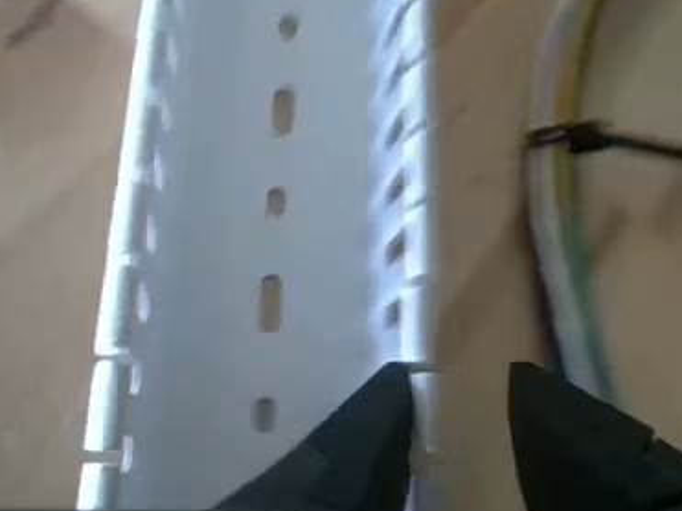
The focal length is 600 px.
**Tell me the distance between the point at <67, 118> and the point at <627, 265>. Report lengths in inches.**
About 5.8 inches.

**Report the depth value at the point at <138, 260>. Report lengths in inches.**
About 5.4 inches.

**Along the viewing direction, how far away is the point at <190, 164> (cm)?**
Close to 14.4 centimetres.

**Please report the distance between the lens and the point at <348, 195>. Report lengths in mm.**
The depth is 148 millimetres.

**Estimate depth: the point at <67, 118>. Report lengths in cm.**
Estimated at 14.7 centimetres.

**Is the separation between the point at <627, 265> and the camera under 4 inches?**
No

